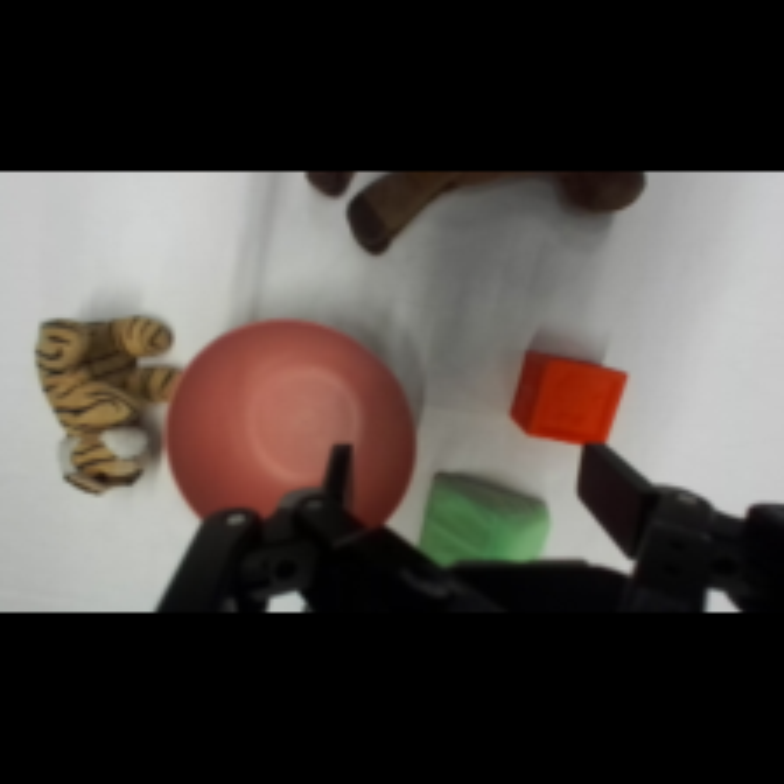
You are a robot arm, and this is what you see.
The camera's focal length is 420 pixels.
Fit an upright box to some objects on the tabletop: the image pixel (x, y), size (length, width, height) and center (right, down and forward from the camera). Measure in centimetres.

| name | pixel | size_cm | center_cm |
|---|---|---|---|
| orange cube | [565, 400] | [6.2, 5.8, 5.2] | [12.7, 0.3, 32.0] |

